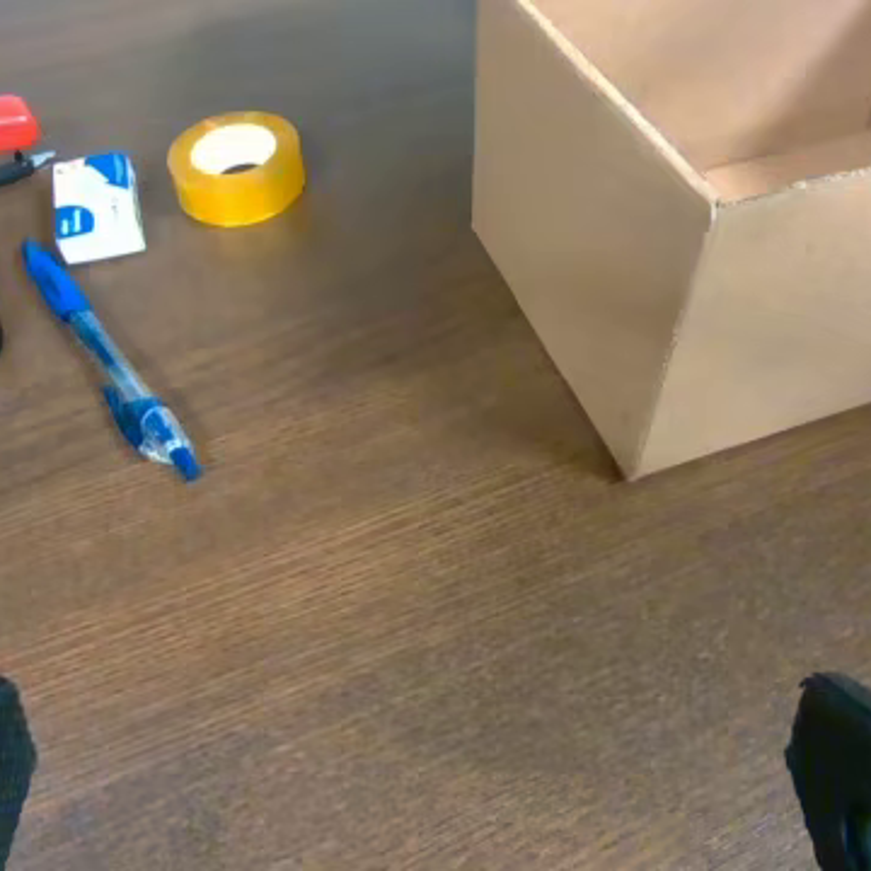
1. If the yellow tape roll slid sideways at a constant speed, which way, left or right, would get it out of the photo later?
right
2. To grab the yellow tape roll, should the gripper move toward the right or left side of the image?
left
